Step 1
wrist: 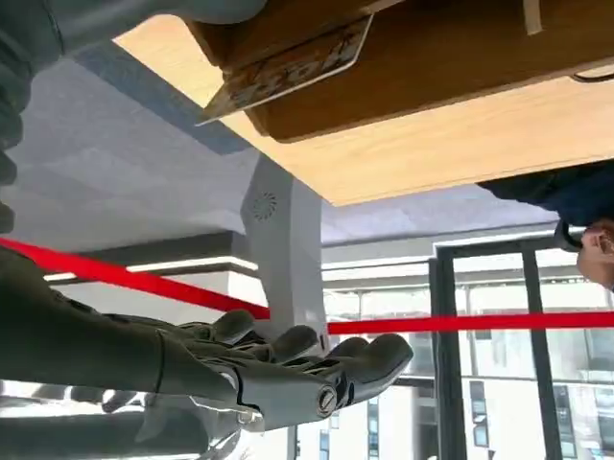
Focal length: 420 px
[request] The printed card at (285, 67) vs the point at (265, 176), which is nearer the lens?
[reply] printed card at (285, 67)
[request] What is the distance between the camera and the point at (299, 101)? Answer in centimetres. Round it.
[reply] 17
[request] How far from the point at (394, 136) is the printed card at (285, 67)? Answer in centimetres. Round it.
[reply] 32
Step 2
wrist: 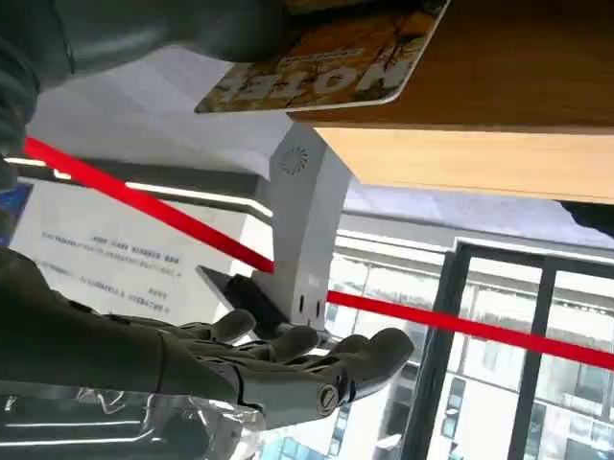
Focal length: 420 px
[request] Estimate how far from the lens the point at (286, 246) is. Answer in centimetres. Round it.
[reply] 121
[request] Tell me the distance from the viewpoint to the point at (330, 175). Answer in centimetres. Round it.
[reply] 128
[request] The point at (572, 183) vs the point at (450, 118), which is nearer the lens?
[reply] point at (450, 118)
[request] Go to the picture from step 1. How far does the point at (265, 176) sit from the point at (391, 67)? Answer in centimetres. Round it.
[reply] 120
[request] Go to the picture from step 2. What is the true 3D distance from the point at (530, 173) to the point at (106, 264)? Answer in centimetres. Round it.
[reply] 372
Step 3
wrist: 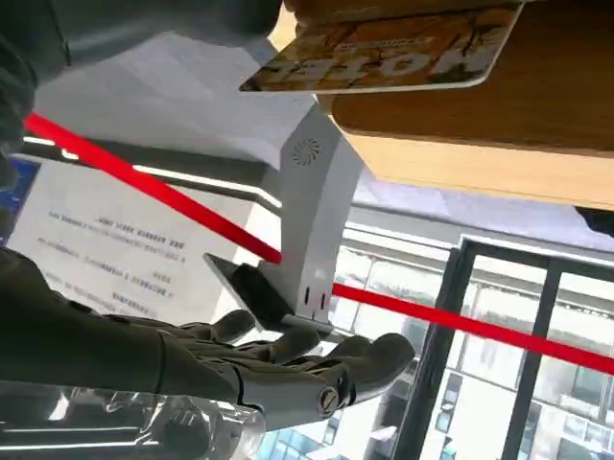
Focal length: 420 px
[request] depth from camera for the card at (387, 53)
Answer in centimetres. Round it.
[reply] 9
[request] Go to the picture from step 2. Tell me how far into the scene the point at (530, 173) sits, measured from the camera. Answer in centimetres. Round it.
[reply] 44
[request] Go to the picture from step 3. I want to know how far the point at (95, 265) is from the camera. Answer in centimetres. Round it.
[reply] 360
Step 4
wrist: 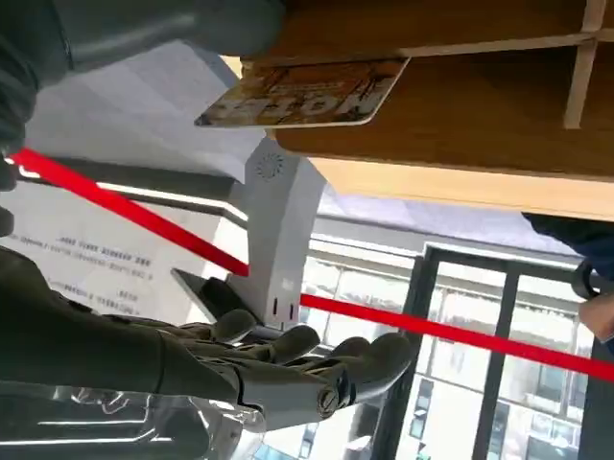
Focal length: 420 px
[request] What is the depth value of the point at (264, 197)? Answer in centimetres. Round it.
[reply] 127
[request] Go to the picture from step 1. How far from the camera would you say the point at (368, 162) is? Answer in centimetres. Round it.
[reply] 49
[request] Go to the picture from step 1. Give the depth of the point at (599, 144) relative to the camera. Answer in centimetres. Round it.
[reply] 45
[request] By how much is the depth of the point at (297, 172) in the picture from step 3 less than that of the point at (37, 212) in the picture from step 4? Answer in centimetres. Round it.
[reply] 262
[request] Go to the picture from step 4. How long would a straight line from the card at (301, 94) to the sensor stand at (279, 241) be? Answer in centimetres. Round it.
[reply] 108
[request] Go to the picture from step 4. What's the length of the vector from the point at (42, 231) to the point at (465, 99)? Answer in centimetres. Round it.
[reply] 442
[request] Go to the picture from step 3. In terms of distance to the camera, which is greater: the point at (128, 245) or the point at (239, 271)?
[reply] point at (128, 245)
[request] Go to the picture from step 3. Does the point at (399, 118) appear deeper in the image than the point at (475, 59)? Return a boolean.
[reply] True
